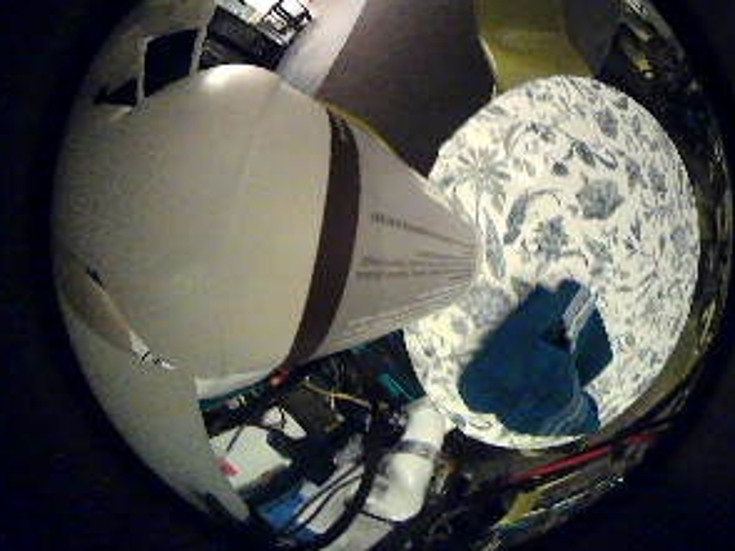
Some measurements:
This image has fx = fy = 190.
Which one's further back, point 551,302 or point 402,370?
Point 402,370 sits farther back.
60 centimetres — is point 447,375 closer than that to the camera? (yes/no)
yes
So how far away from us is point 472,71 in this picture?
The depth is 59.7 centimetres.
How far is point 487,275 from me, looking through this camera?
Point 487,275 sits about 28.8 centimetres away.
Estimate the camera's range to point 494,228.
Maybe 26.7 centimetres.
